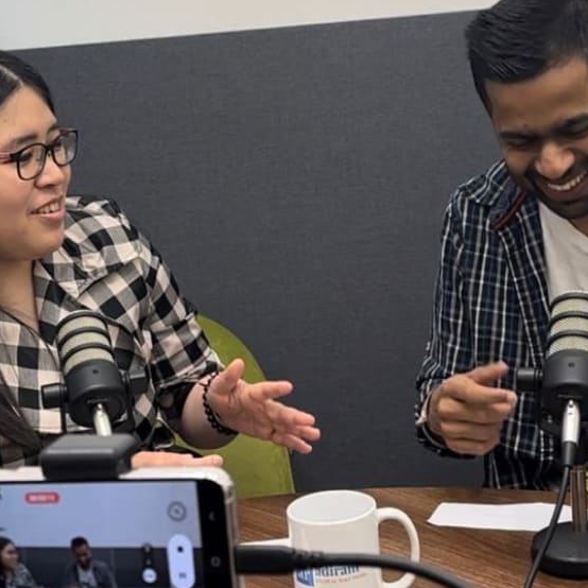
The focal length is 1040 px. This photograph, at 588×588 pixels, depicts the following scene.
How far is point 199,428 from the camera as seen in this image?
58.5 inches

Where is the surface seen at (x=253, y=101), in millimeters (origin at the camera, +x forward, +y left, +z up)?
(2109, 83, 388)

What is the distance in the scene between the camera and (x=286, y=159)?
2.11 meters

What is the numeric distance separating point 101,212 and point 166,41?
2.25 feet

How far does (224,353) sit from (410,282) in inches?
18.1

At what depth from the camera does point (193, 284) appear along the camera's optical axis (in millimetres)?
2191

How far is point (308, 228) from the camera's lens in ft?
6.97

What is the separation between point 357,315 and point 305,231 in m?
0.20

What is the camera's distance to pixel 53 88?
7.17ft

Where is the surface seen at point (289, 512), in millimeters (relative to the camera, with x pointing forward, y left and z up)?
(915, 4, -194)

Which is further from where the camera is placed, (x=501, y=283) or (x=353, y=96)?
(x=353, y=96)

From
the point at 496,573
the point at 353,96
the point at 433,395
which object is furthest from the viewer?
the point at 353,96

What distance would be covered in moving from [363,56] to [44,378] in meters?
1.03

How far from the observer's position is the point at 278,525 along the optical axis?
110 cm

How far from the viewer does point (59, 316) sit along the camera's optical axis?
1.39 meters

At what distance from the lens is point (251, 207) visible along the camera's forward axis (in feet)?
7.03

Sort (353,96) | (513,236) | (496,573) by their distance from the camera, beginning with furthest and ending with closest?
(353,96) > (513,236) > (496,573)

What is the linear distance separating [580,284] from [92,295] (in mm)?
679

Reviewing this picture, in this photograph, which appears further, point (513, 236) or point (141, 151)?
point (141, 151)

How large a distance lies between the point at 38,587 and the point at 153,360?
103 cm

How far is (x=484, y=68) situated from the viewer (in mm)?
1376

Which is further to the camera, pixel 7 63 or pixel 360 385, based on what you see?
pixel 360 385

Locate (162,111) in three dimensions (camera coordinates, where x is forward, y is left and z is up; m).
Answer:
(2.15, 0.27, 0.37)
